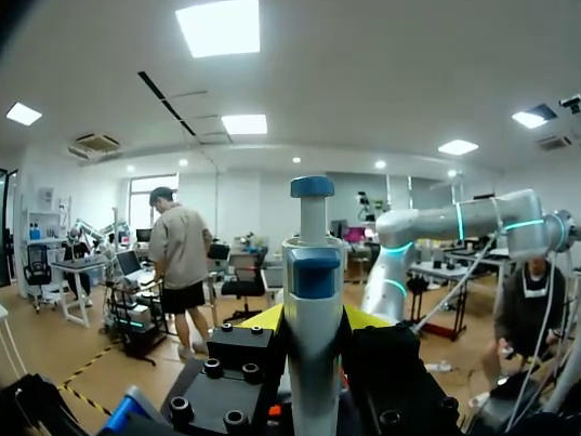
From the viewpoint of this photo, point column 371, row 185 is 5.58 m away.
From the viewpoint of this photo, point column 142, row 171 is 4.63 m away.
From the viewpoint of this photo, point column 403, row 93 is 2.07 m away.
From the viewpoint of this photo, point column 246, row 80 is 1.99 m away.
